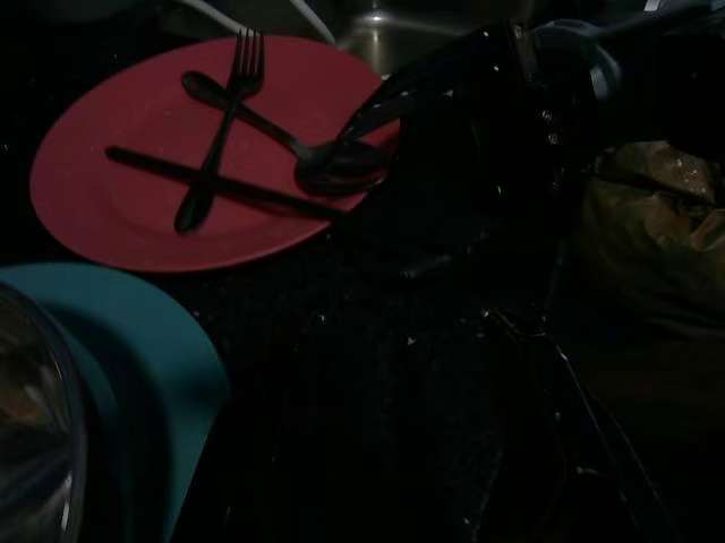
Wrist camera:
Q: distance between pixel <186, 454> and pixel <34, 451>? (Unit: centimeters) Approximately 4.8 centimeters.
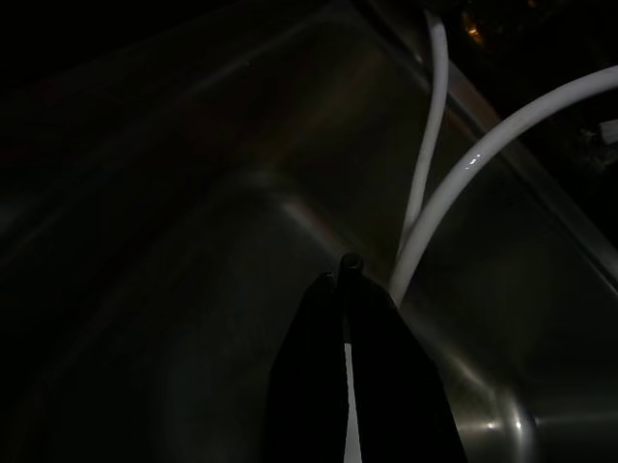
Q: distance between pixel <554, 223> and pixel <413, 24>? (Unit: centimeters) Approximately 18.1 centimeters.
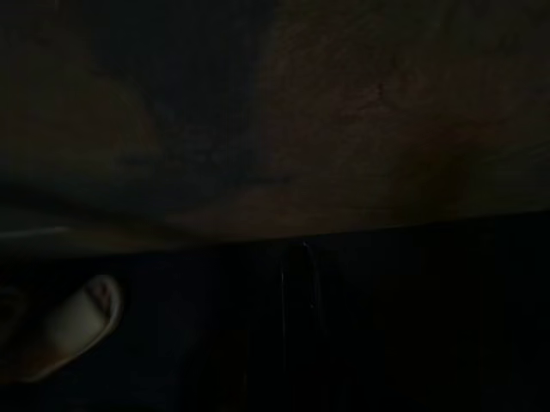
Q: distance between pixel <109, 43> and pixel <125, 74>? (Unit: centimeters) Approximately 0.8 centimeters.
